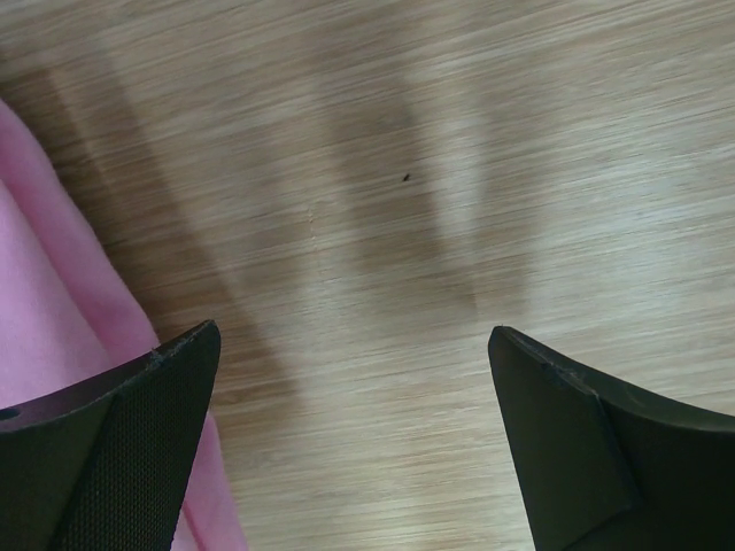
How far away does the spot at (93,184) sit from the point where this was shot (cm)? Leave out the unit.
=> 15.7
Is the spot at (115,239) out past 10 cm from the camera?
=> yes
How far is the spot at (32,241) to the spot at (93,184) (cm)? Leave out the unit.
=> 3.4
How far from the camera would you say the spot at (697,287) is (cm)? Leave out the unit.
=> 15.4
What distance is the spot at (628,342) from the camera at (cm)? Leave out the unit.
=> 16.3
